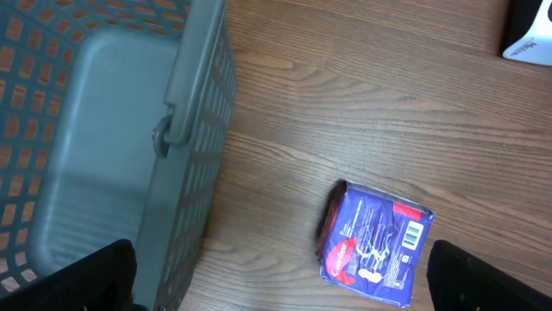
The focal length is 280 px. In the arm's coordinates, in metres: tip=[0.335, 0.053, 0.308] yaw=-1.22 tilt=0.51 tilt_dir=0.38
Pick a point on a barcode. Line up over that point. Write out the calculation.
Barcode: pixel (415, 228)
Spot straight below the gripper: (278, 190)
Offset right in the picture ~ 0.170 m
Offset up in the picture ~ -0.041 m
Picture right, in the arm's axes = (cos(yaw), sin(yaw)) = (cos(-1.22), sin(-1.22)) = (0.344, -0.939)
Picture up, in the arm's axes = (-sin(yaw), cos(yaw)) = (0.939, 0.344)
Move = offset right * picture right + offset up * picture up = 0.170 * (0.344, -0.939) + (-0.041) * (0.939, 0.344) = (0.020, -0.174) m
New position = tip + move = (0.335, 0.053) + (0.020, -0.174) = (0.355, -0.121) m
Length of the move = sqrt(0.020**2 + (-0.174)**2) = 0.175 m
Lined up before moving (within 0.02 m)? 0.175 >= 0.02, so no
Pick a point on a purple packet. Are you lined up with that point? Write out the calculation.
Purple packet: pixel (378, 224)
Spot straight below the gripper: (278, 190)
Offset right in the picture ~ 0.124 m
Offset up in the picture ~ -0.036 m
Picture right, in the arm's axes = (cos(yaw), sin(yaw)) = (cos(-1.22), sin(-1.22)) = (0.344, -0.939)
Picture up, in the arm's axes = (-sin(yaw), cos(yaw)) = (0.939, 0.344)
Move = offset right * picture right + offset up * picture up = 0.124 * (0.344, -0.939) + (-0.036) * (0.939, 0.344) = (0.009, -0.129) m
New position = tip + move = (0.335, 0.053) + (0.009, -0.129) = (0.344, -0.076) m
Length of the move = sqrt(0.009**2 + (-0.129)**2) = 0.129 m
Lined up (within 0.02 m)? 0.129 >= 0.02, so no
